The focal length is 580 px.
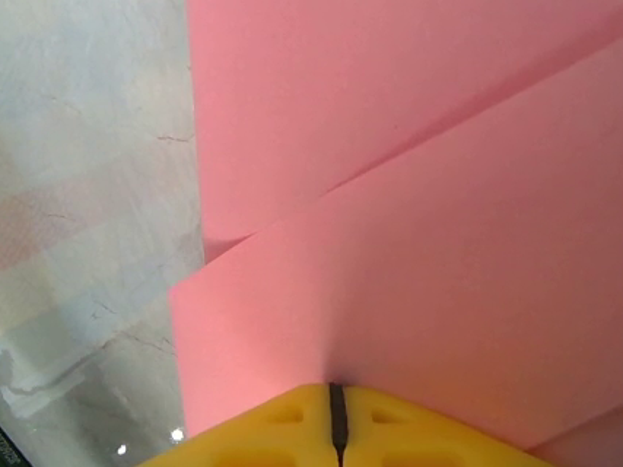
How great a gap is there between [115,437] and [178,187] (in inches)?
5.62

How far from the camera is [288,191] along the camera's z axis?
8.1cm

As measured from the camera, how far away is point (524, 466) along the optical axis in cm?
6.6

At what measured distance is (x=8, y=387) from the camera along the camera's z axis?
32.5 cm

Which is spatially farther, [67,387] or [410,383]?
[67,387]

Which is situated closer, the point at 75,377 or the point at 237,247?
the point at 237,247

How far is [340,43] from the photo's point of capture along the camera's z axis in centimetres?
6.3

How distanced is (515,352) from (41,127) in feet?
0.379

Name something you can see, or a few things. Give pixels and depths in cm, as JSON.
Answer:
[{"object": "folded paper", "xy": [488, 199], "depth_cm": 5.9}]

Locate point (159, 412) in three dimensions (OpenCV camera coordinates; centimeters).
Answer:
(-4.2, 5.0, 16.4)

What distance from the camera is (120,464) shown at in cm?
22.4

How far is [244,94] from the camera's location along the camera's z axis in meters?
0.078

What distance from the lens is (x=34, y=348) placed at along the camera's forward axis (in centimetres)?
23.8

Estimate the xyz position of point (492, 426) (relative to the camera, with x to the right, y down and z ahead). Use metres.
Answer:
(0.023, 0.025, 0.074)

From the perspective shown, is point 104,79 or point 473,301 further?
point 104,79

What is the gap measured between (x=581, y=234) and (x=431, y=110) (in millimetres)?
19

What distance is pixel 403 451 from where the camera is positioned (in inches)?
2.81

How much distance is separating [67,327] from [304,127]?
148mm
